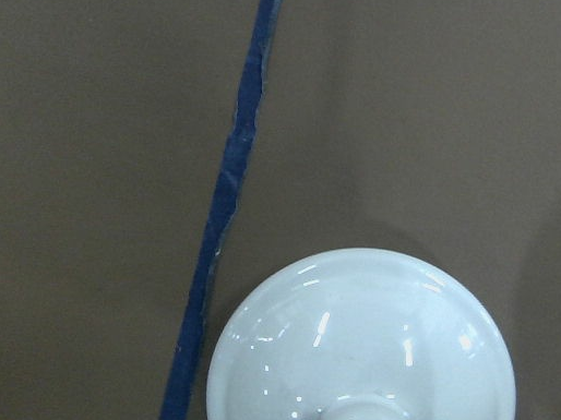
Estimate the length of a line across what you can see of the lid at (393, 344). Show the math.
True size ≈ 10.0 cm
Endpoints: (217, 344), (504, 344)
Apparent size = 504 − 217 = 287 px
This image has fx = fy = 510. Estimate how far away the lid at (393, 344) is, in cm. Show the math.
Distance from the camera = focal length × true size / apparent size = 510 × 10.0 / 287 = 17.8 cm
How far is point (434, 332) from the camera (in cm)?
17.0
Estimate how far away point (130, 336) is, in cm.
18.8
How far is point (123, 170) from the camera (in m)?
0.184
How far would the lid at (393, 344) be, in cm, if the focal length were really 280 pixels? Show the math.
Distance from the camera = focal length × true size / apparent size = 280 × 10.0 / 287 = 9.8 cm
